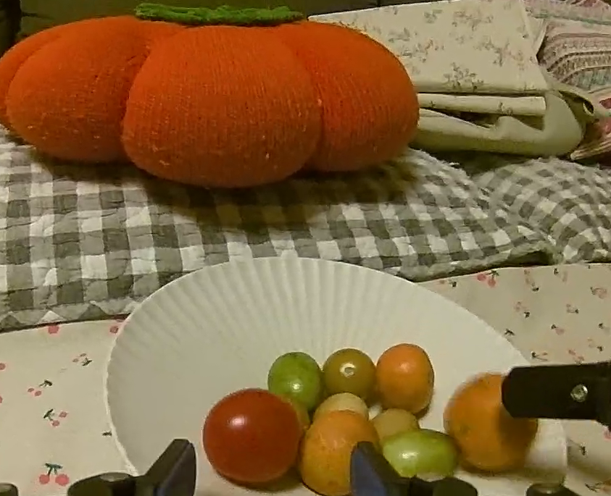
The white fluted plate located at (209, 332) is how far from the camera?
0.267 metres
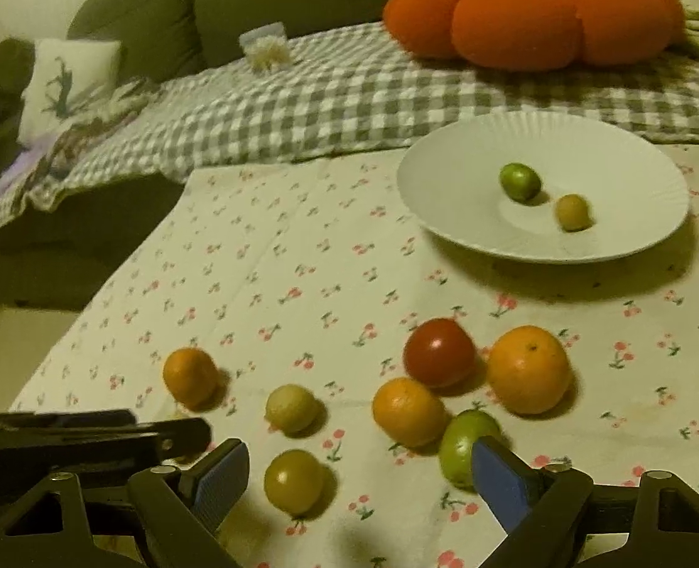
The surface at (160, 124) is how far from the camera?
0.663 metres
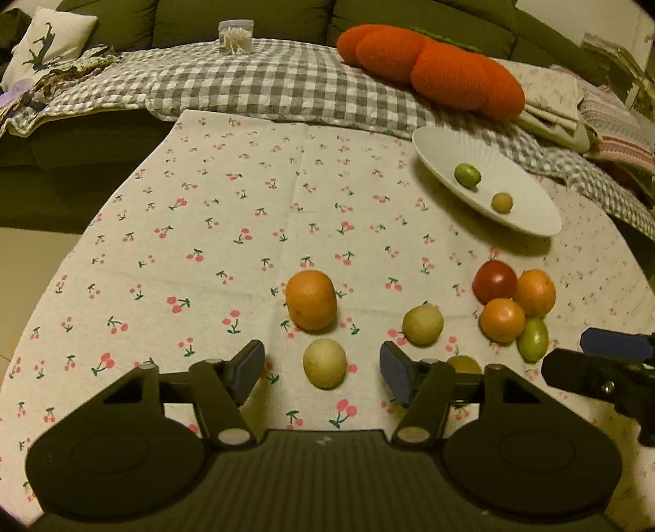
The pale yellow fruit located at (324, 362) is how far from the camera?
0.160 metres
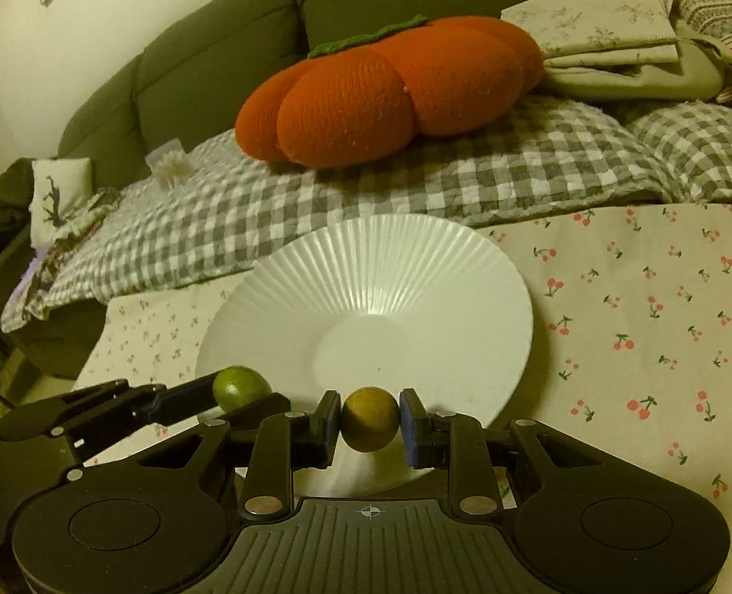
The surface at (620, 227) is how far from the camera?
0.225 metres
